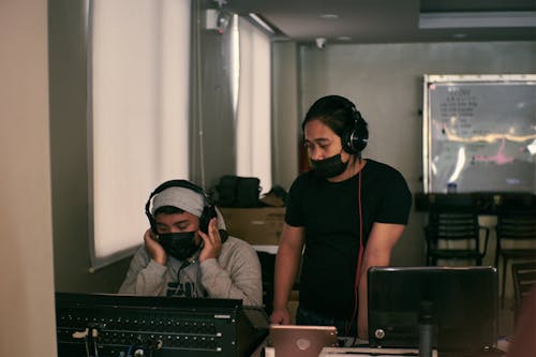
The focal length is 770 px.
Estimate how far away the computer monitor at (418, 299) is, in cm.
205.5
